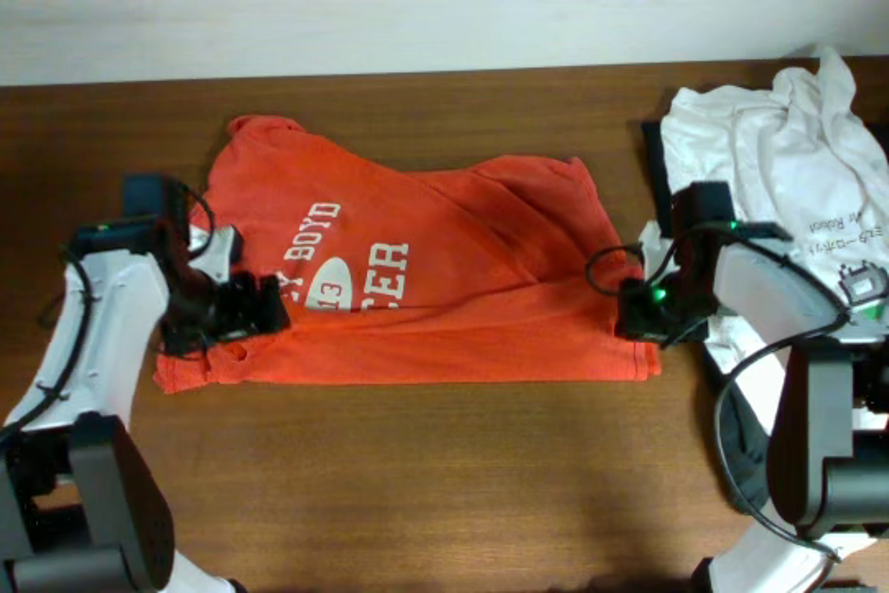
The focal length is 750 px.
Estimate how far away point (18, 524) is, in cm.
44.3
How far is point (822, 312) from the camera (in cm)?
53.8
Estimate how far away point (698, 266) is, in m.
0.688
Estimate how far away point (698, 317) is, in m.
0.783
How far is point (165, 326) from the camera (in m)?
0.781
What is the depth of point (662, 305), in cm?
80.6
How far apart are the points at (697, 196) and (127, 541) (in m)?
0.595
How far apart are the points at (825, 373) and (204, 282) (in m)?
0.538
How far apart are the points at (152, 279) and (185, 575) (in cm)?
23.4
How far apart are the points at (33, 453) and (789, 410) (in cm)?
48.6
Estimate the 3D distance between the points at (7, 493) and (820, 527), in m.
0.509
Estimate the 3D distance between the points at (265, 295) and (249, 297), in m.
0.023
